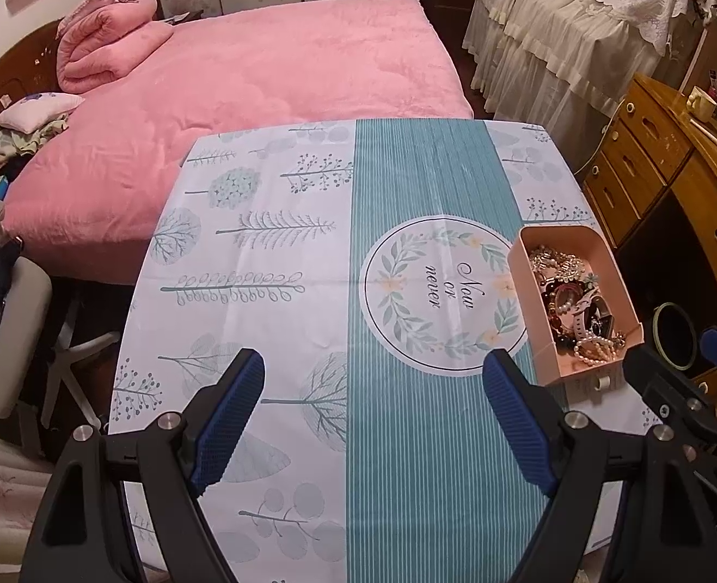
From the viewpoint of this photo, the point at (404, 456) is 11.2 inches away.
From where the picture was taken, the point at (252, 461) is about 11.2 inches away.
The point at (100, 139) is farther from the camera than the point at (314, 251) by 16.1 inches.
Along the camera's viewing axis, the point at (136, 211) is 25.9 inches out.
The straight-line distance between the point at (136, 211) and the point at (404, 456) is 30.1 inches.
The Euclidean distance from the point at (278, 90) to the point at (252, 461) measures 36.3 inches.
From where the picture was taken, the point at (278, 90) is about 32.3 inches away.
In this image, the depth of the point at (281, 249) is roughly 15.7 inches.
